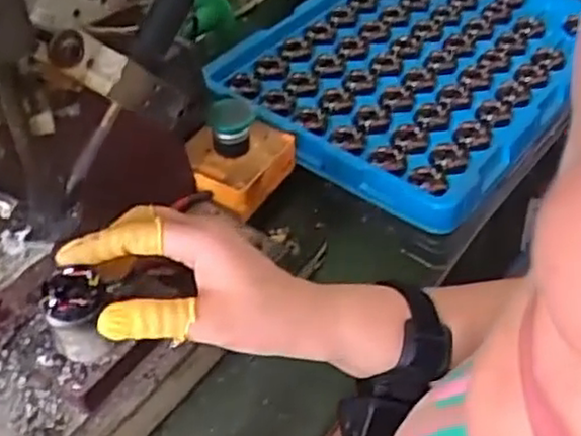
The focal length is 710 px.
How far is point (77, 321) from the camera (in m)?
0.378
